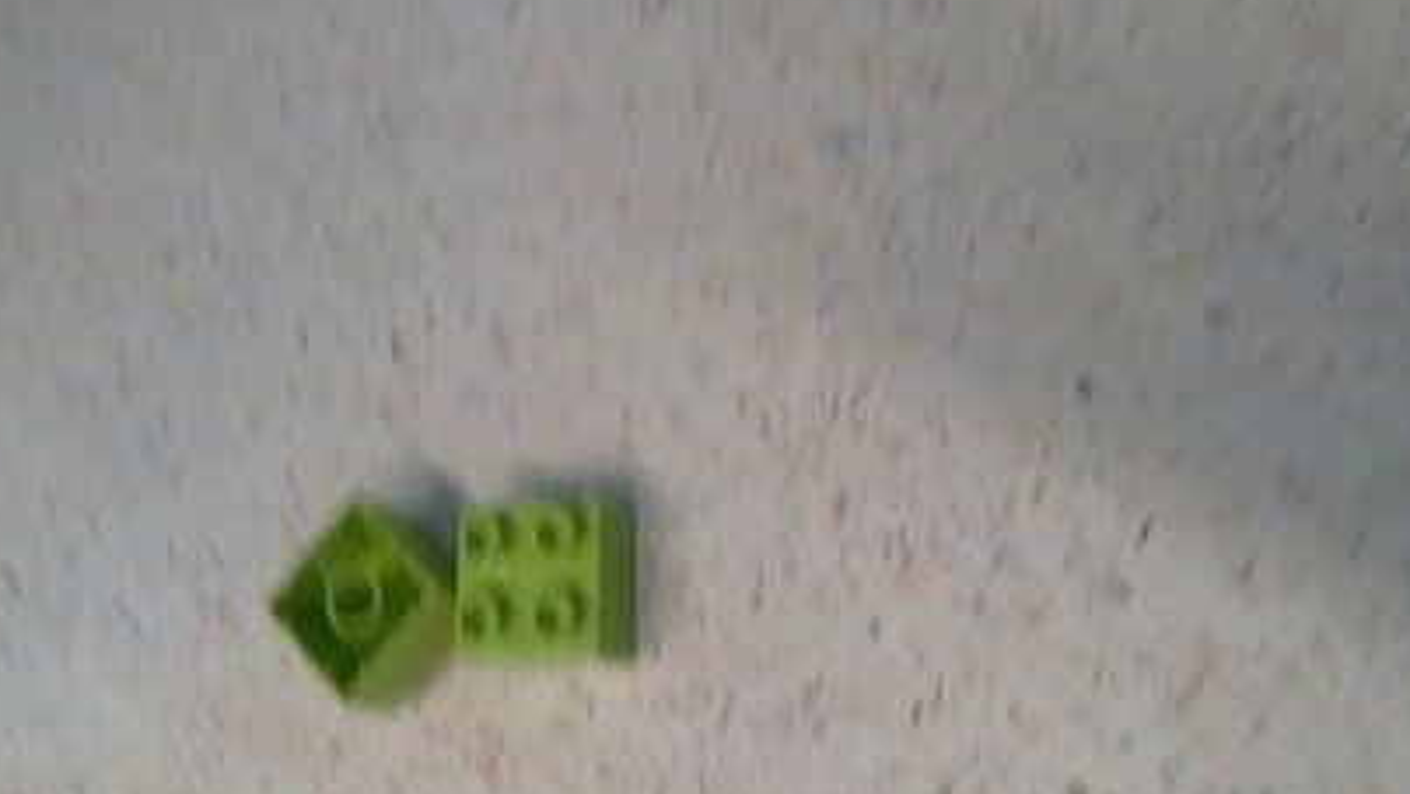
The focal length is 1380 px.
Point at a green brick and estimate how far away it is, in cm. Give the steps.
Position in the image: (551, 564)
Endpoints: (460, 580), (635, 580)
Size in the image = 635 - 460 = 175 px
Physical size ≈ 3.5 cm
Distance from the camera = focal length · physical size / size in the image = 1380 · 3.5 / 175 = 27.6 cm
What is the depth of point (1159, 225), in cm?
26.2
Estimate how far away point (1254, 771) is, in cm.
23.0
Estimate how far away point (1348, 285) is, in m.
0.24
